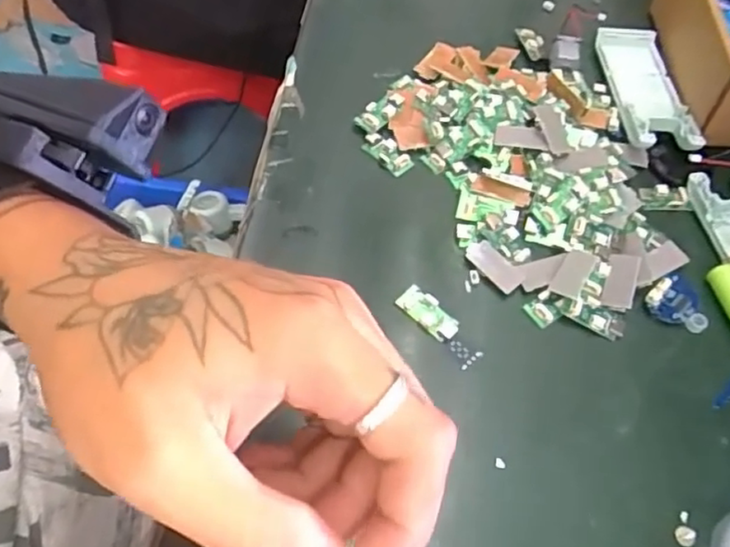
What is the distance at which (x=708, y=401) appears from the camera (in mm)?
303

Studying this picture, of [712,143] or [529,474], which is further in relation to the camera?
[712,143]

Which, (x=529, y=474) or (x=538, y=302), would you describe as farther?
(x=538, y=302)

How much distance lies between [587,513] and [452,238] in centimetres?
14.6

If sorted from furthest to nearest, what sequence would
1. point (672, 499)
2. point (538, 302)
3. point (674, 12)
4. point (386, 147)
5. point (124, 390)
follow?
point (674, 12)
point (386, 147)
point (538, 302)
point (672, 499)
point (124, 390)

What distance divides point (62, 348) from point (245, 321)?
0.054m

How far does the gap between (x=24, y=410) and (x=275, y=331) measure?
343mm

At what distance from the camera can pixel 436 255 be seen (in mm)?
337

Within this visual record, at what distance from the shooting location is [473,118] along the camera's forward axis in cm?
37.2

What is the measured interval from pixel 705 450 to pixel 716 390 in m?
0.031

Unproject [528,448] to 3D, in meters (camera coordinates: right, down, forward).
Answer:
(0.073, 0.078, 0.289)

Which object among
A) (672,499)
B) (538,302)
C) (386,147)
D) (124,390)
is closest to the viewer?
(124,390)

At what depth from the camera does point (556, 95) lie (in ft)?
1.257

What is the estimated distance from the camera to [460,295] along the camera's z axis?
1.079 ft

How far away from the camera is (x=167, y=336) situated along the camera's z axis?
0.174 metres

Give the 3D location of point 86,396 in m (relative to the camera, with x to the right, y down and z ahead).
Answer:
(-0.075, 0.033, 0.175)

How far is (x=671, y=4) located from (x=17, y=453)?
51.1cm

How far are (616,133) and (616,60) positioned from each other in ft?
0.223

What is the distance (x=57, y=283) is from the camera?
7.55 inches

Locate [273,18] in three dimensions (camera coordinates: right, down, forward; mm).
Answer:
(-100, -278, 711)

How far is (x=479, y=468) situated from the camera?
28.4cm

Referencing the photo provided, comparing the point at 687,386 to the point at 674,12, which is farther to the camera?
the point at 674,12

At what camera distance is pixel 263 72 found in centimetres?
79.4
